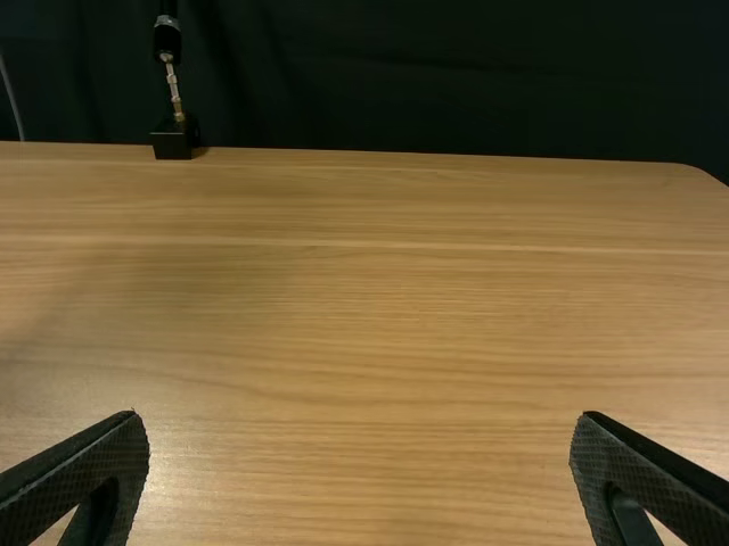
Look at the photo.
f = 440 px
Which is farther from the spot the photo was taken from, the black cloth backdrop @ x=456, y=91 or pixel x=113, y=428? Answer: The farther one is the black cloth backdrop @ x=456, y=91.
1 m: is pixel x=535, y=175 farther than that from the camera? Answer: Nope
